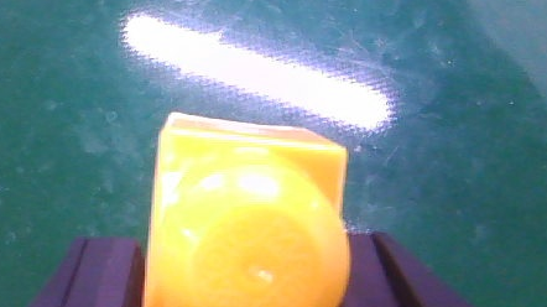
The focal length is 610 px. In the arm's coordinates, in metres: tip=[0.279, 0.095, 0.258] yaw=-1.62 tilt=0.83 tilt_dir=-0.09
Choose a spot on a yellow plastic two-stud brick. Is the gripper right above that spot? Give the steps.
Yellow plastic two-stud brick: pixel (248, 213)
Where the gripper would land: (230, 270)
Offset right in the picture ≈ 0.001 m
Offset up in the picture ≈ 0.001 m
Picture right, in the arm's axes = (cos(yaw), sin(yaw)) = (cos(-1.62), sin(-1.62)) = (-0.049, -0.999)
Picture up, in the arm's axes = (-sin(yaw), cos(yaw)) = (0.999, -0.049)
Move = offset right × picture right + offset up × picture up = 0.001 × (-0.049, -0.999) + 0.001 × (0.999, -0.049) = (0.001, -0.001) m
Target = tip + move = (0.279, 0.095) + (0.001, -0.001) = (0.280, 0.094) m
Length of the move = √(0.001² + (-0.001)²) = 0.001 m
Lined up (within 0.02 m)? 0.001 < 0.02, so yes
